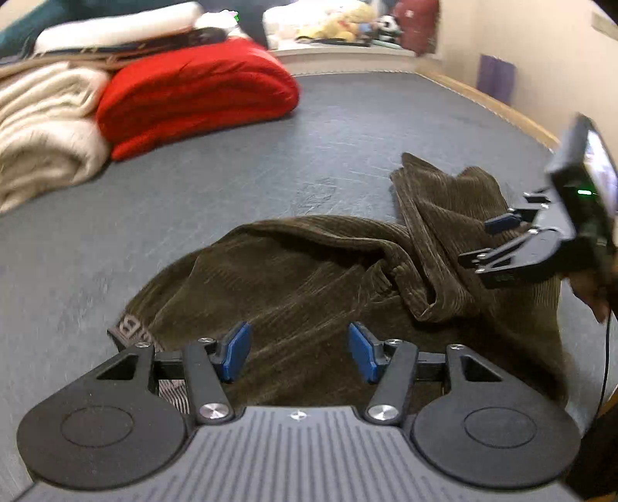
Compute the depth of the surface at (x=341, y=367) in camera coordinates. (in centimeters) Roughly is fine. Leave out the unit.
28

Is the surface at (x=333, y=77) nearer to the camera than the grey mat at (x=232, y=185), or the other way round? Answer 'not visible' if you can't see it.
grey mat at (x=232, y=185)

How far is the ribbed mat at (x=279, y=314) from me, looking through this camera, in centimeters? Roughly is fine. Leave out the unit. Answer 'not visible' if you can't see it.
not visible

